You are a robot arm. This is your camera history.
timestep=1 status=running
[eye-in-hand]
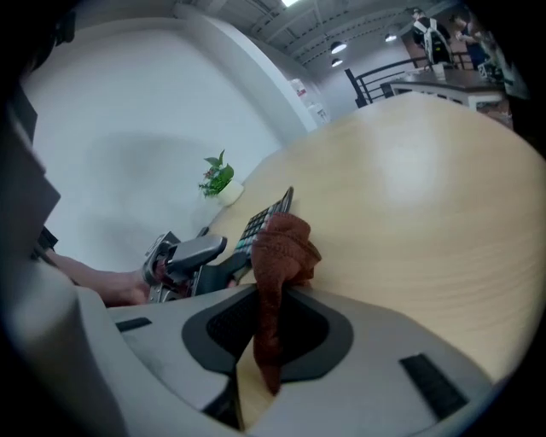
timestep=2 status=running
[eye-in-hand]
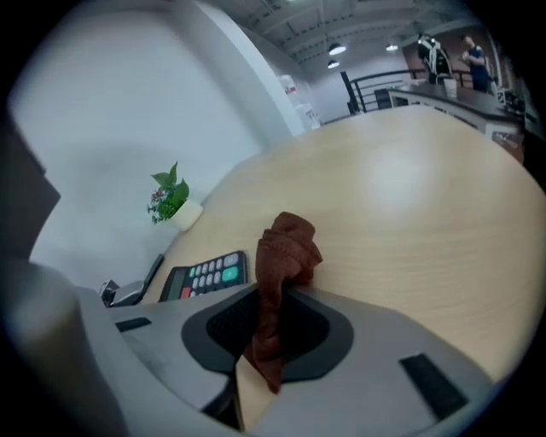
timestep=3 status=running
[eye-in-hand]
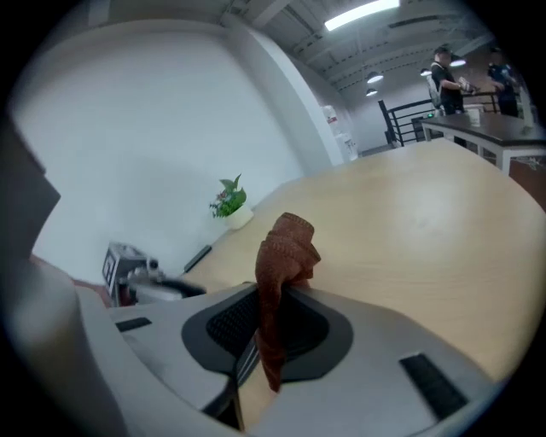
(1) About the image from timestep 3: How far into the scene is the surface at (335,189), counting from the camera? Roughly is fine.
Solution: approximately 41 cm
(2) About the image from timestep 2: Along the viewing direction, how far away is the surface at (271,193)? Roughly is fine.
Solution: approximately 28 cm
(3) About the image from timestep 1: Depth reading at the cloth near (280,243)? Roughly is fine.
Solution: approximately 10 cm
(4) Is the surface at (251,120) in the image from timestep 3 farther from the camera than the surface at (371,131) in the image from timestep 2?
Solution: yes
